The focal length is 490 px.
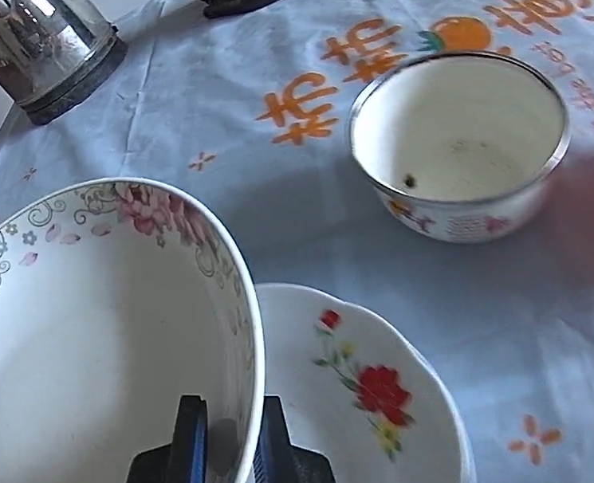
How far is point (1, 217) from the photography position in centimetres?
44.3

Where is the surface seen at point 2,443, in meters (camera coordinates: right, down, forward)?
(-0.107, 0.074, 0.146)

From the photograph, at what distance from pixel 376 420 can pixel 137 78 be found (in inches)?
17.67

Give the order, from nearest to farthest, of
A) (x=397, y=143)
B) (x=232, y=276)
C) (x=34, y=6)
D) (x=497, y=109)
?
1. (x=232, y=276)
2. (x=497, y=109)
3. (x=397, y=143)
4. (x=34, y=6)

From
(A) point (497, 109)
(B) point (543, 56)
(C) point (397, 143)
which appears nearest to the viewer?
(A) point (497, 109)

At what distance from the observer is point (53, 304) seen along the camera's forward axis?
0.170m

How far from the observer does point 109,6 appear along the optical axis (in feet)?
5.483

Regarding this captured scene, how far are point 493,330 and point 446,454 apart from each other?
72mm

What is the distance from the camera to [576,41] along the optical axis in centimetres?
28.1

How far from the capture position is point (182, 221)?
0.517 ft

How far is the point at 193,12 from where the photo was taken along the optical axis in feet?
1.797

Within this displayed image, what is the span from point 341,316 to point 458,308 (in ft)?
0.197

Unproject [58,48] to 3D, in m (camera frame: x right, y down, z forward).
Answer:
(-0.270, -0.236, 0.497)

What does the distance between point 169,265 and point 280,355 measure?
6.9 centimetres

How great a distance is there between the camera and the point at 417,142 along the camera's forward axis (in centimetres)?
26.5

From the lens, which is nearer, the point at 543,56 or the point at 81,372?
the point at 81,372

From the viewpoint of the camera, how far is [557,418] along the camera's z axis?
167 mm

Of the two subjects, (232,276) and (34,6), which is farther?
(34,6)

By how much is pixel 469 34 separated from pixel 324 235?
197 millimetres

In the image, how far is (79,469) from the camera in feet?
0.442

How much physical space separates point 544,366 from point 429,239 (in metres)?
0.086

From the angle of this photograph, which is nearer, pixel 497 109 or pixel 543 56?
pixel 497 109

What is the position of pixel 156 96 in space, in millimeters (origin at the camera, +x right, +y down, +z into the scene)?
(-131, -142, 445)
